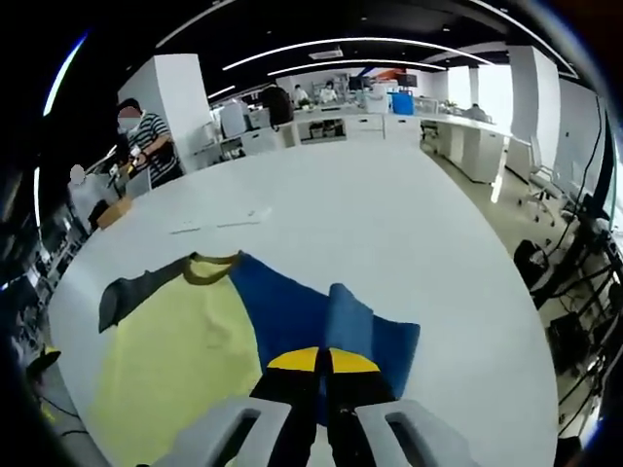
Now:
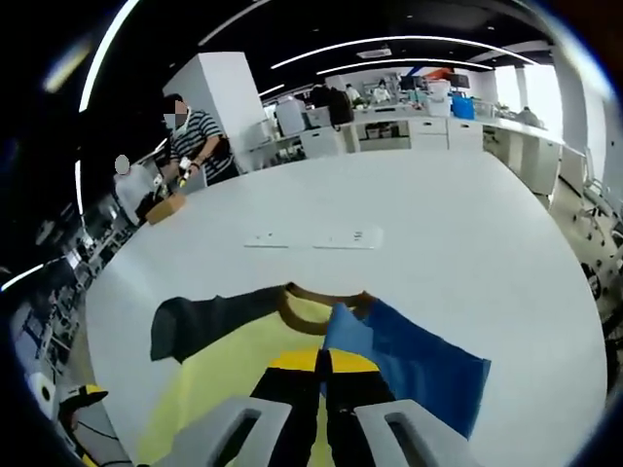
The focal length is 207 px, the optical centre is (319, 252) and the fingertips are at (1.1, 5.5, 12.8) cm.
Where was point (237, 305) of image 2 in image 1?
[157, 275]
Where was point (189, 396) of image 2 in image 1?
[124, 349]
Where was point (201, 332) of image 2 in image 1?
[133, 300]
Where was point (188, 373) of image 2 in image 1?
[122, 331]
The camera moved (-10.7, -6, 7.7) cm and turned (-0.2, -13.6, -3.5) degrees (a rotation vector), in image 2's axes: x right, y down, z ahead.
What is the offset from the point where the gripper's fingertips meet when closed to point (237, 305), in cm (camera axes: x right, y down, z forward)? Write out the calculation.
In image 1: (157, 275)
Lens distortion: large, but it has little effect on this depth
Corrected for the turn = (157, 275) rotated by (0.2, 13.6, 3.5) degrees = (224, 264)
Disparity in y = 264 - 305 = -41 px
Pixels from centre = 264 - 252 = 12 px
Depth = (focal length * move down - pixels from centre * move ahead) / disparity = (207 * (-6) - 12 * 7.7) / (-41) = (-1242 - 92.4) / (-41) = -1334.4 / (-41) = 32.5 cm
Right of the camera ≈ -14.1 cm
Down from the camera ≈ 9.0 cm
Offset = (right, down, depth) - fingertips = (-14.1, 9.0, 32.5) - (1.1, 5.5, 12.8) = (-15.2, 3.5, 19.7) cm
Between the fingers? no
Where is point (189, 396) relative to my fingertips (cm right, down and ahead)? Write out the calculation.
In image 1: (124, 349)
Lens distortion: too large to triangulate
Depth by eye ≈ 19.4 cm
Right of the camera ≈ -18.5 cm
Down from the camera ≈ 20.4 cm
Offset = (right, down, depth) - fingertips = (-18.5, 20.4, 19.4) - (1.1, 5.5, 12.8) = (-19.6, 14.9, 6.6) cm
Between the fingers? no
